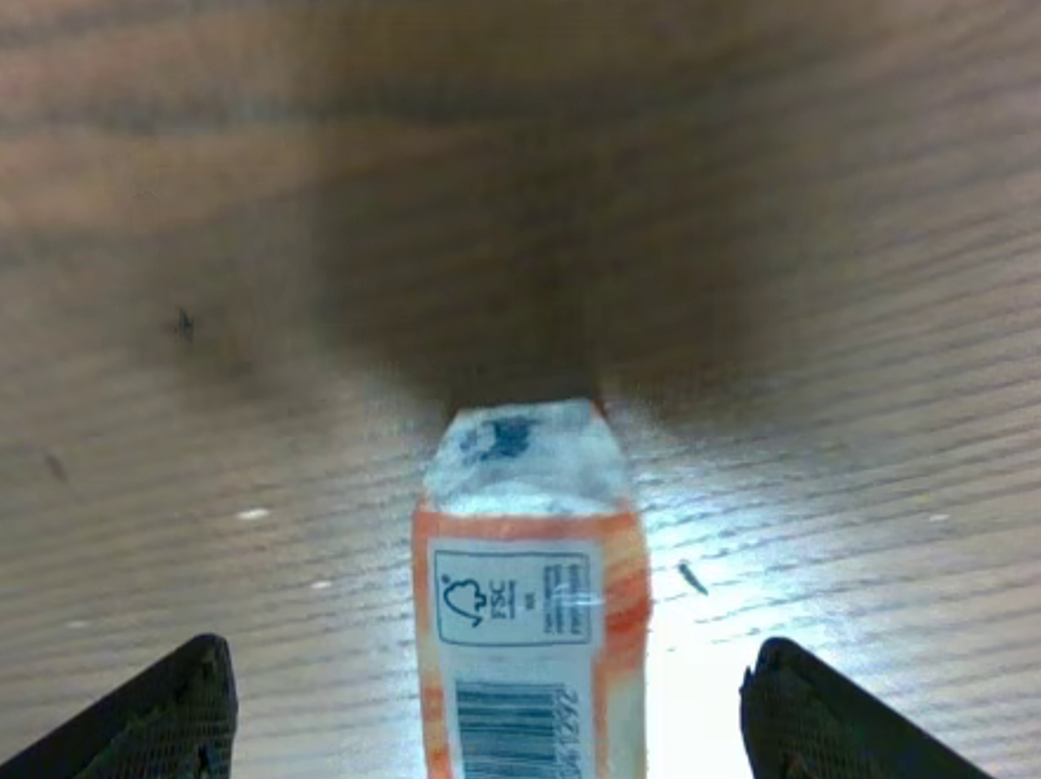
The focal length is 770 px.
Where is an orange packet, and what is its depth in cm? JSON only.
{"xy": [532, 565], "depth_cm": 8.0}
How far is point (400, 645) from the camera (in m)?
0.140
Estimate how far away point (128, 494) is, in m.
0.139
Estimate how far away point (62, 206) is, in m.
0.128
